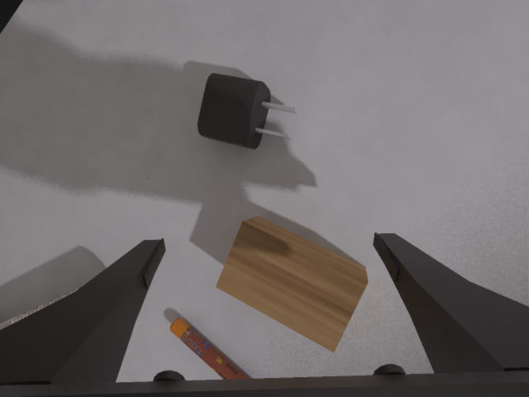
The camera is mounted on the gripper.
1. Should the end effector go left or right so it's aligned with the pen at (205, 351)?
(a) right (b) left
b
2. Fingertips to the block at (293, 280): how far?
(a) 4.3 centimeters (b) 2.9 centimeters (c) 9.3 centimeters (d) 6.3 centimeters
b
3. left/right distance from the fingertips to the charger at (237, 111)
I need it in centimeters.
1.4 centimeters to the left.
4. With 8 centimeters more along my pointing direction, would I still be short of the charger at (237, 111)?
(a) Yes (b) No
b
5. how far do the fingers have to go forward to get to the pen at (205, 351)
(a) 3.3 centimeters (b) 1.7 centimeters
b
